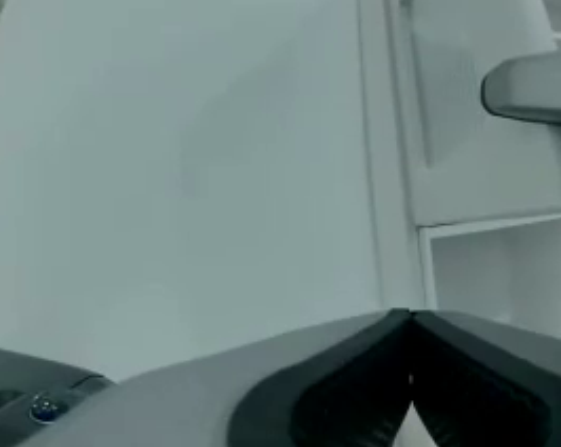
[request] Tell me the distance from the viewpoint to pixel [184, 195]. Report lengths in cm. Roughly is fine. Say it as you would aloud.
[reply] sixty-eight centimetres
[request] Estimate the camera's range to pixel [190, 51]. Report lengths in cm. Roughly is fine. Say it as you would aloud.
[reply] sixty-nine centimetres
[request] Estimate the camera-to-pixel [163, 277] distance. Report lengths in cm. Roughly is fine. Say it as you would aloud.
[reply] sixty-eight centimetres
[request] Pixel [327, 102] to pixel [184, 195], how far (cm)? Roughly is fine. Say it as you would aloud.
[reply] thirty-five centimetres
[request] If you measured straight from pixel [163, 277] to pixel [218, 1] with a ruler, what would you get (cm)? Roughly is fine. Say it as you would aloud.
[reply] sixty-two centimetres
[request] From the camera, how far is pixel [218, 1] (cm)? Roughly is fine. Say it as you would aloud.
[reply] sixty-eight centimetres
